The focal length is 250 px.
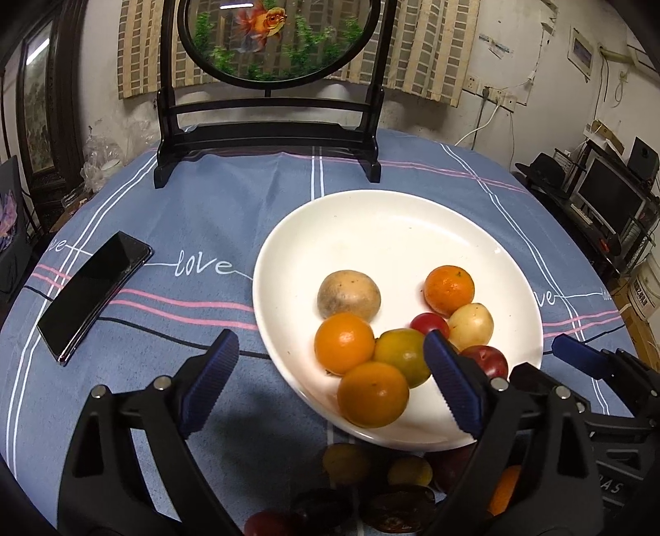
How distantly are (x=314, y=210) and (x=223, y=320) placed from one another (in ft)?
0.43

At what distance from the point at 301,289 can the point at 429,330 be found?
0.10 meters

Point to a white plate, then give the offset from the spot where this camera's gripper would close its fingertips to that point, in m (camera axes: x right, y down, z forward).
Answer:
(395, 231), offset (0.070, -0.067, 0.133)

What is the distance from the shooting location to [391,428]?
0.393ft

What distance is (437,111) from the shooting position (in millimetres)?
889

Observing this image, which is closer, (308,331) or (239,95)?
(308,331)

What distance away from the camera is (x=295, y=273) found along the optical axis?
0.21 m

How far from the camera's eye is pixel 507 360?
16.4 cm

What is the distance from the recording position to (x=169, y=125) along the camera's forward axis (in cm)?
30.5

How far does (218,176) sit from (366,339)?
30.1cm

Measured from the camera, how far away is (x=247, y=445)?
11.7 cm

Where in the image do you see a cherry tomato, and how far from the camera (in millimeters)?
(428, 323), 163 millimeters

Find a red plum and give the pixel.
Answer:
(484, 360)

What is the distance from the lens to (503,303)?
20.7cm

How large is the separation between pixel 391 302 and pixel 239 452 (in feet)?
0.53

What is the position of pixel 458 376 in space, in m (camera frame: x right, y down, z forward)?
(0.046, 0.041, 0.075)

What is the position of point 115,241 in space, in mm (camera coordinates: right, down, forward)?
(-238, -22, 206)

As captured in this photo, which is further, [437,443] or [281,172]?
[281,172]

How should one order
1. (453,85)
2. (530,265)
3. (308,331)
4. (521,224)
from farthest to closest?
(453,85) → (521,224) → (530,265) → (308,331)

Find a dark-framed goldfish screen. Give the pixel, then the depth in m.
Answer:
[267,136], 0.365 m

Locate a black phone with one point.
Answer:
(93,297)

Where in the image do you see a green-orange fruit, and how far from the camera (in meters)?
[402,356], 0.135 meters

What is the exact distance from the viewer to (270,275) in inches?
7.21
